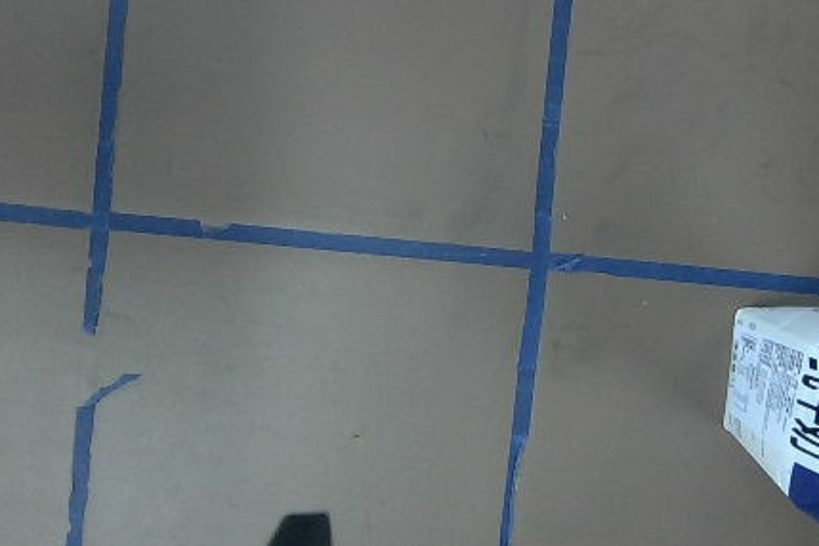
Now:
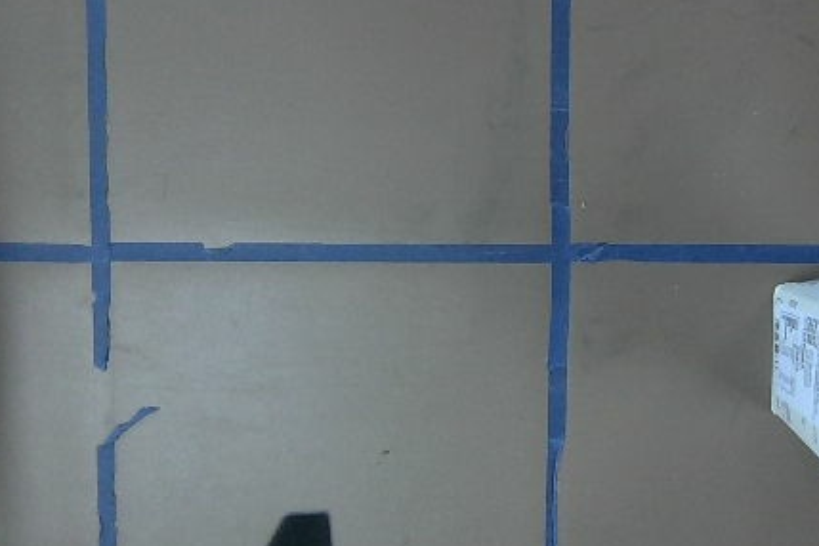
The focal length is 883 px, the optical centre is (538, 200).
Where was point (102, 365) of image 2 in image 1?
[90, 329]
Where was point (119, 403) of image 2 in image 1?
[103, 368]
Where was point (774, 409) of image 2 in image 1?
[726, 424]
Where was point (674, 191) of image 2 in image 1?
[651, 212]
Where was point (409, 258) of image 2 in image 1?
[396, 253]
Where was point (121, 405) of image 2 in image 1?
[105, 370]
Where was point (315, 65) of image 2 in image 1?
[324, 63]
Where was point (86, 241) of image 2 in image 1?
[88, 209]
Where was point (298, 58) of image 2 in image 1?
[309, 54]
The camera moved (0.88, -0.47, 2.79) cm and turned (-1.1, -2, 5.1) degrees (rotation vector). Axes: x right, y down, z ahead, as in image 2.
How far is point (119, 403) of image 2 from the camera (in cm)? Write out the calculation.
In image 1: (103, 368)
Lens distortion: small
Corrected for the turn = (103, 368) rotated by (1.1, 2, -5.1) degrees = (158, 384)
Shift in x = 158 - 119 = 39 px
Pixels from centre = 158 - 538 = -380 px
Depth = (focal length * move right - pixels from centre * move ahead) / shift = (883 * 0.88 - (-380) * 2.79) / 39 = (777.04 - (-1060.2)) / 39 = 1837.24 / 39 = 47.1 cm
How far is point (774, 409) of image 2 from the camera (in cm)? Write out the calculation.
In image 1: (726, 424)
Lens distortion: small
Corrected for the turn = (726, 424) rotated by (1.1, 2, -5.1) degrees = (776, 389)
Shift in y = 389 - 409 = -20 px
Pixels from centre = 389 - 200 = 189 px
Depth = (focal length * move down - pixels from centre * move ahead) / shift = (883 * (-0.47) - 189 * 2.79) / (-20) = (-415.01 - 527.31) / (-20) = -942.32 / (-20) = 47.1 cm
